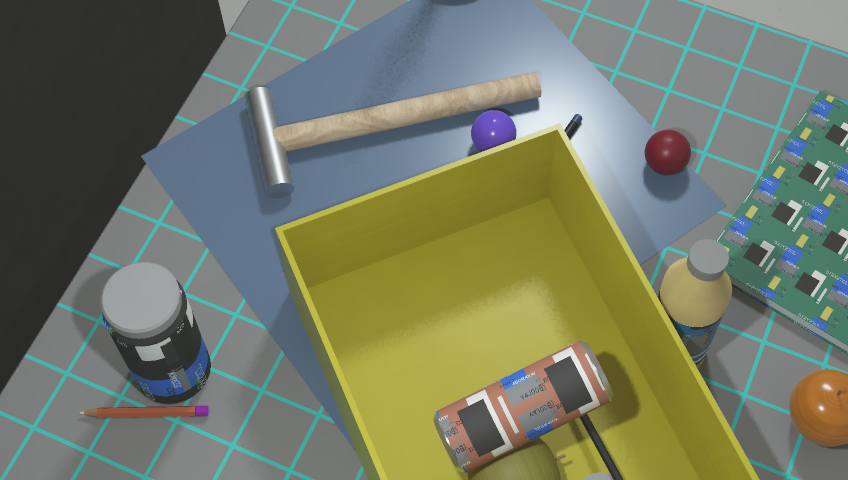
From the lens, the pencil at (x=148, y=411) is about 1.15m away.
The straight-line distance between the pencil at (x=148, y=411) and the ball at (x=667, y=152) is 0.52m.
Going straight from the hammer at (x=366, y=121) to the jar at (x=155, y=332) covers 0.33m.
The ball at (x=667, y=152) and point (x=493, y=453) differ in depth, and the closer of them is point (x=493, y=453).
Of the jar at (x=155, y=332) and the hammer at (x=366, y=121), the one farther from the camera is the hammer.
